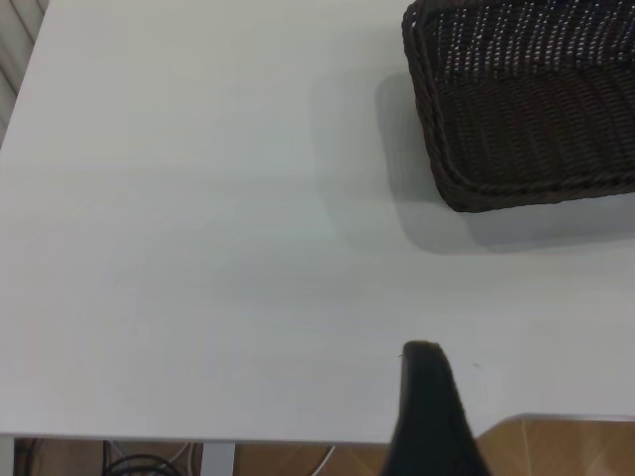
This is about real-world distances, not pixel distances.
A straight line from the spot at (317, 194) to the spot at (611, 44) would be 12.5 in long.
From where the picture was taken, the spot at (276, 27) is about 25.2 in away.
The segment joining the spot at (188, 284) and the spot at (280, 416) has a length of 5.3 in.
The difference in camera distance, the spot at (317, 194) minus the spot at (280, 416), is 3.6 in.
For the spot at (363, 174) versus the spot at (442, 373), closer to the camera is the spot at (442, 373).
Between the spot at (188, 284) and the spot at (611, 44), the more distant from the lens is the spot at (611, 44).
